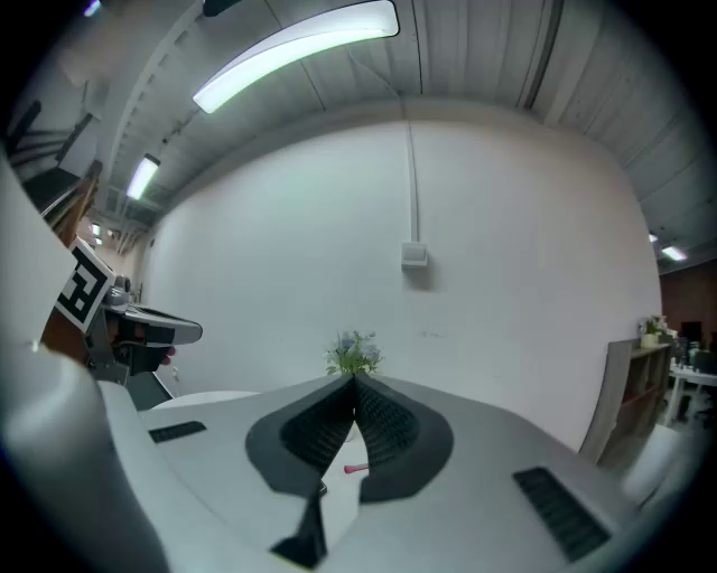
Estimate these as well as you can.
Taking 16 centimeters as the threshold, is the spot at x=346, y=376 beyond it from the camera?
No.

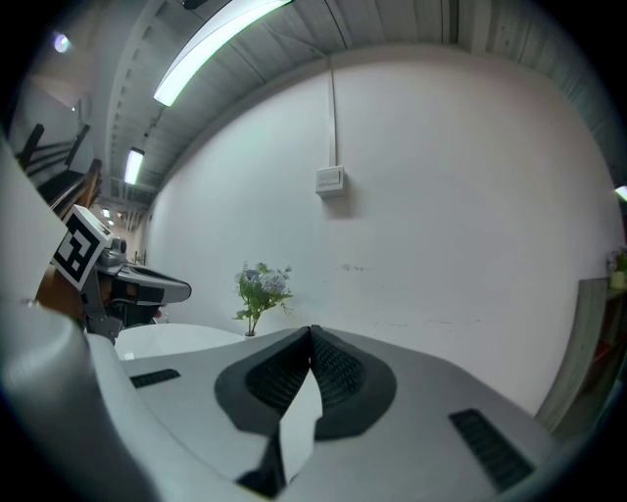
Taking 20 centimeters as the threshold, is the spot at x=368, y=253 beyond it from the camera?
Yes.

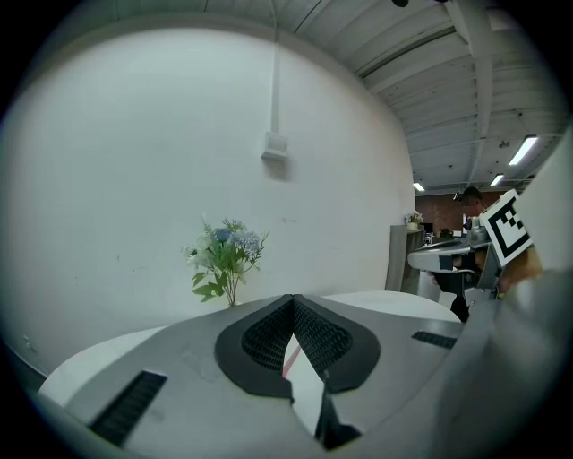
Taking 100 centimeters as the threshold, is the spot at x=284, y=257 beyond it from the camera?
No.

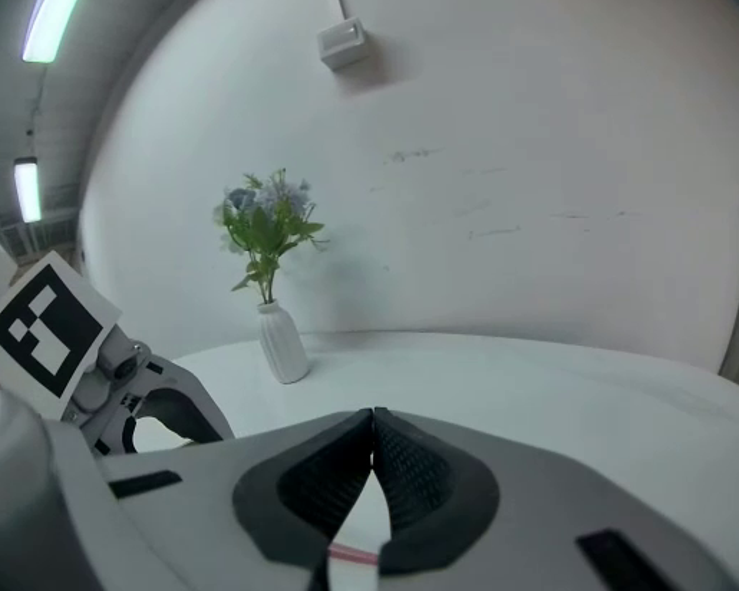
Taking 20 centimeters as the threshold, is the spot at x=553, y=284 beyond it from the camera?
Yes.

